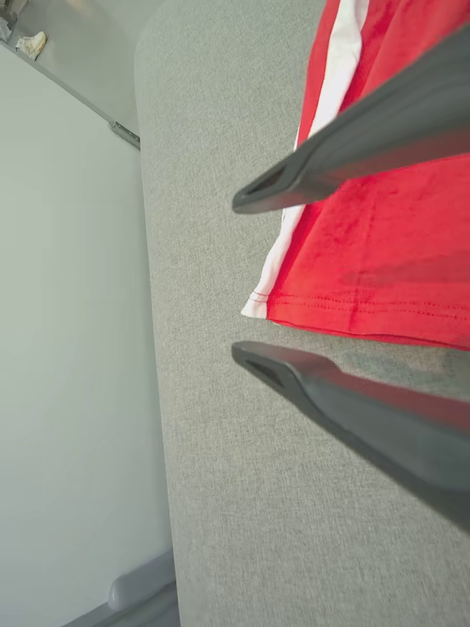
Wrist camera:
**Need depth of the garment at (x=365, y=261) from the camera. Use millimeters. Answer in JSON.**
{"value_mm": 195}

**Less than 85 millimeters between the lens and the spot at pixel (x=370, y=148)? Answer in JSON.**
{"value": true}

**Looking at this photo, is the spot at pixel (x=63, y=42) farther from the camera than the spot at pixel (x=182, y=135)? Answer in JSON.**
{"value": true}

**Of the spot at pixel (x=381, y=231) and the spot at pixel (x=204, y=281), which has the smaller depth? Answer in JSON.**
{"value": "spot at pixel (x=381, y=231)"}

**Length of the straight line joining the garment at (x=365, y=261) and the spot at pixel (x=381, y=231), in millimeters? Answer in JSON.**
{"value_mm": 20}

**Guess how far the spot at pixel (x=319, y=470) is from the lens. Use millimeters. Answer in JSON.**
{"value_mm": 193}

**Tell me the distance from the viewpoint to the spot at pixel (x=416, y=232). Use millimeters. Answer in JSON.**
{"value_mm": 177}

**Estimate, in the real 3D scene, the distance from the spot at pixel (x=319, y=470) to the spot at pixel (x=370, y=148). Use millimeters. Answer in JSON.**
{"value_mm": 182}

